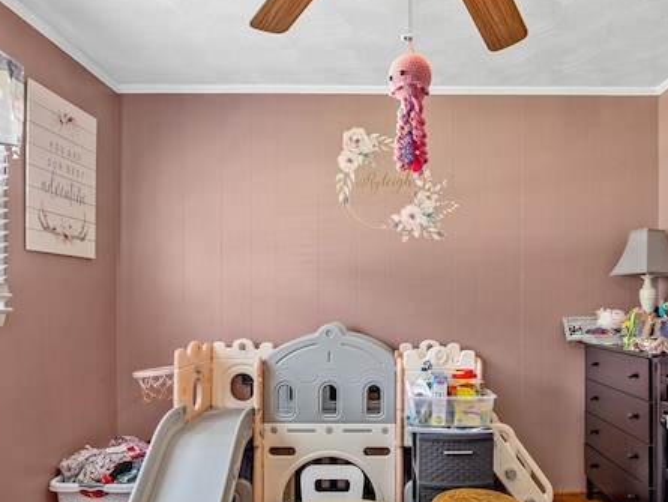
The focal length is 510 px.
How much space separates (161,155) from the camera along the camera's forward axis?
132 inches

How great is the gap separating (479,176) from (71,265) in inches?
94.1

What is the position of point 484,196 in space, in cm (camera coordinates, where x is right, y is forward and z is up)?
(94, 316, 34)

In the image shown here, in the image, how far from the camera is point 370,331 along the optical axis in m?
3.15

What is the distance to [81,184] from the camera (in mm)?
2985

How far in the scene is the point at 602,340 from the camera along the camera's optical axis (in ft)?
8.97

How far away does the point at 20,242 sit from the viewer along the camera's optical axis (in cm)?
252

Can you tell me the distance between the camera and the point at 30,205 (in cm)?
259

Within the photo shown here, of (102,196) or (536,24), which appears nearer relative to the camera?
(536,24)

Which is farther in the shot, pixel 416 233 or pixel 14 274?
pixel 416 233

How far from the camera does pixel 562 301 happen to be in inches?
121

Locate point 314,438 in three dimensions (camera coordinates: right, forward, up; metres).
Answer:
(-0.10, 2.75, -1.01)

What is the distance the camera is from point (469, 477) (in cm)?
229

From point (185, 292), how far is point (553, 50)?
2.54m

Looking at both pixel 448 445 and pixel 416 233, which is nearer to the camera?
pixel 448 445

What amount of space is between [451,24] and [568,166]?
4.11 ft

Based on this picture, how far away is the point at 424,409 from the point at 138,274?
1.96m

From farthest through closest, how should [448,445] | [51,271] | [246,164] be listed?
[246,164]
[51,271]
[448,445]

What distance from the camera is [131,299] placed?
3.31 m

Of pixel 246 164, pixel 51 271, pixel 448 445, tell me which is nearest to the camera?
pixel 448 445

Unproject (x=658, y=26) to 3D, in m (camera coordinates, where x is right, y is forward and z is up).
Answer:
(1.58, 2.42, 1.09)

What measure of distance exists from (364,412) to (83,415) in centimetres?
155

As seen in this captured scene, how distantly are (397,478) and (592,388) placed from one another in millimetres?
1289
